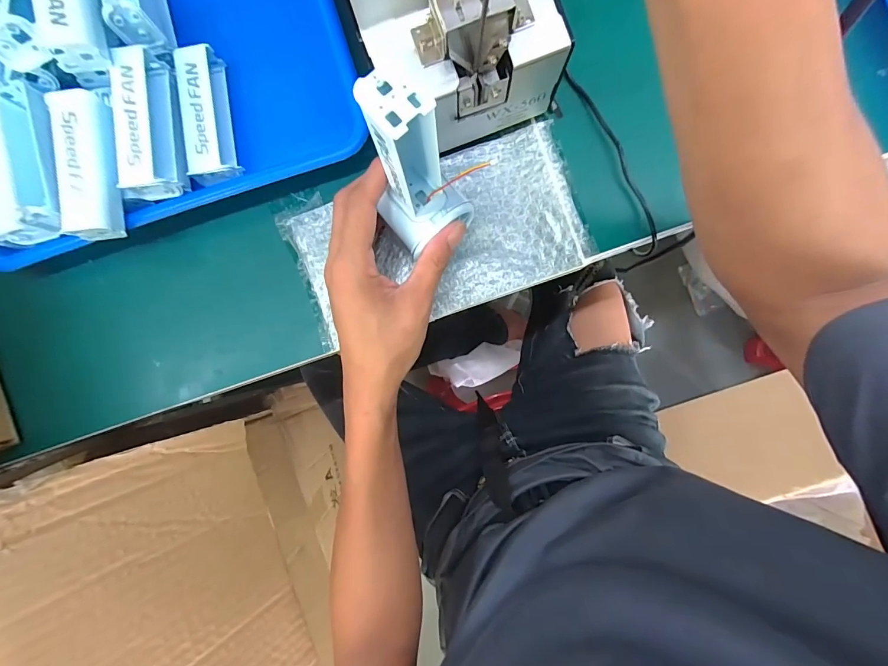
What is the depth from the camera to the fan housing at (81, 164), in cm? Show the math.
Edges: (75, 88), (95, 241)
Real size across the view ≈ 11.3 cm
Size in pixels = √((95 - 75)² + (241 - 88)²) = 154 px
Focal length ≈ 390 px
Distance = focal length × real size / size in pixels = 390 × 11.3 / 154 = 28.6 cm
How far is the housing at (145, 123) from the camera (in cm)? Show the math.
Edges: (140, 45), (156, 201)
Real size across the view ≈ 11.9 cm
Size in pixels = √((156 - 140)² + (201 - 45)²) = 157 px
Distance = focal length × real size / size in pixels = 390 × 11.9 / 157 = 29.6 cm
